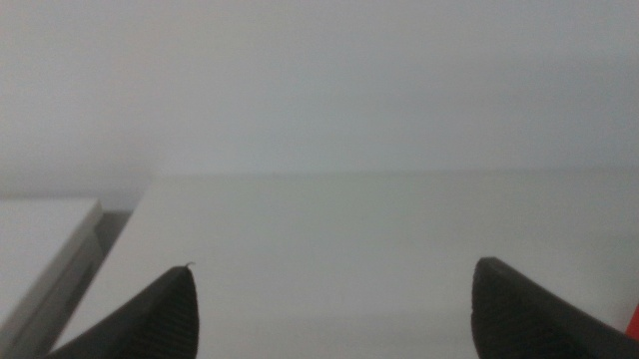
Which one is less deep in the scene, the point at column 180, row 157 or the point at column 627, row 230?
The closer one is the point at column 627, row 230.

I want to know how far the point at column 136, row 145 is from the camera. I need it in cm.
Close to 61.2 cm.

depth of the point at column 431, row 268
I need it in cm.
Close to 47.2 cm.

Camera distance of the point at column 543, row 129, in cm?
63.5 cm or so.

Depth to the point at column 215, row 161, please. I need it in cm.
Its depth is about 62.9 cm.

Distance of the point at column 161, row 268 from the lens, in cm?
47.2 cm.

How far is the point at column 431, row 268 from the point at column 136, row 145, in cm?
roughly 41.4 cm

